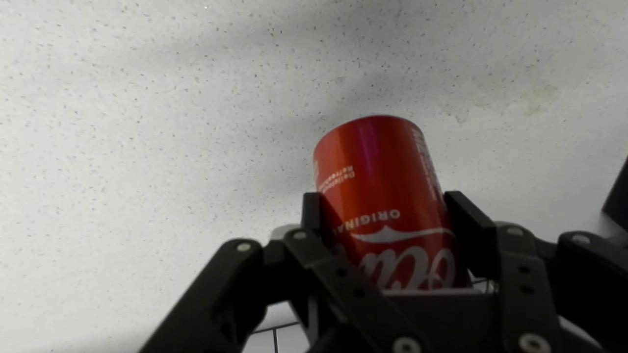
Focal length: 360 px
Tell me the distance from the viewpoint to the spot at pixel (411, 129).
0.165 m
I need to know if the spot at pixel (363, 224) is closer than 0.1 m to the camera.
no
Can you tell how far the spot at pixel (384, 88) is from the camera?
0.364 m
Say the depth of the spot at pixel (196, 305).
0.092 m
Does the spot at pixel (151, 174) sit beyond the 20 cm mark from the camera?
yes
